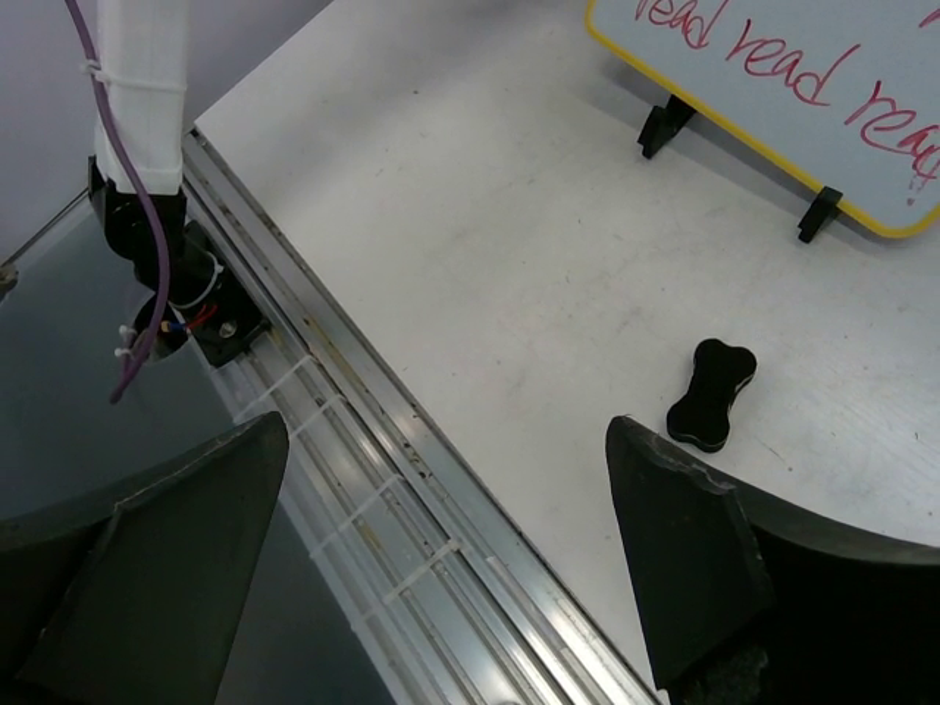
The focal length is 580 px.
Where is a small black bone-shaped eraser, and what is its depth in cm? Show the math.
Position in the image: (696, 419)
Edge pixels: (690, 442), (731, 346)
Apparent size = √((731 − 690)² + (442 − 346)²) = 104 px
Physical size ≈ 7.1 cm
Distance from the camera = focal length × physical size / apparent size = 580 × 7.1 / 104 = 39.6 cm
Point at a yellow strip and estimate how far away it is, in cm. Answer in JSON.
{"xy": [624, 55], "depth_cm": 49.5}
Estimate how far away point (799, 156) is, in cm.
40.4
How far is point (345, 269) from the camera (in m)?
0.550
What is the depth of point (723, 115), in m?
0.439
